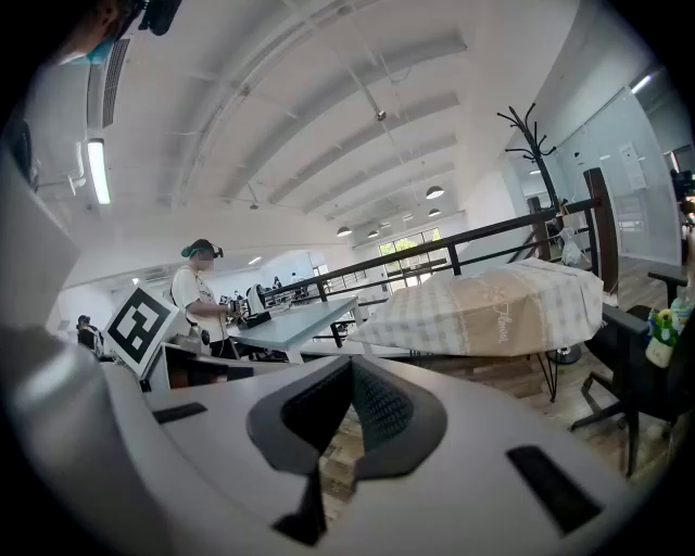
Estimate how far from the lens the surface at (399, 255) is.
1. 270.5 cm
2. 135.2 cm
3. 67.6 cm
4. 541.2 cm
2
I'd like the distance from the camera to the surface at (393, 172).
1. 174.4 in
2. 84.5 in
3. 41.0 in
1
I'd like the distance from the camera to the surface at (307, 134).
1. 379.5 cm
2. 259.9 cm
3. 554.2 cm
2
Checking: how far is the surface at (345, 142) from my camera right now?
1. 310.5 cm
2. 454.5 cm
1
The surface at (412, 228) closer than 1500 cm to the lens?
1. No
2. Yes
2
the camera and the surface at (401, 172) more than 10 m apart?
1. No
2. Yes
1
